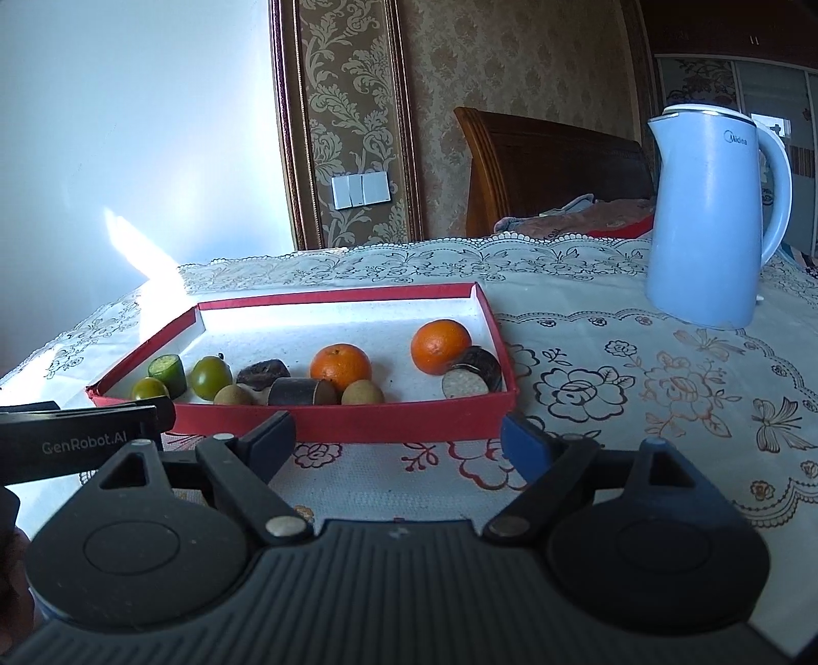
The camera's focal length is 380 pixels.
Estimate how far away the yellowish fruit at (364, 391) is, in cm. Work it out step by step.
Real size ≈ 2.4 cm
Edges: (343, 392), (381, 391)
Size in pixels = √((381 − 343)² + (392 − 391)²) = 38 px
Distance = focal length × real size / size in pixels = 380 × 2.4 / 38 = 24.0 cm
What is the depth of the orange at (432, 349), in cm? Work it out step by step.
Real size ≈ 4.3 cm
Edges: (417, 366), (458, 323)
Size in pixels = √((458 − 417)² + (366 − 323)²) = 59 px
Distance = focal length × real size / size in pixels = 380 × 4.3 / 59 = 27.7 cm
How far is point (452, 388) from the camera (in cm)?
22.9
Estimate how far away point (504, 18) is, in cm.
118.0
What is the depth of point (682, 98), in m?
2.224
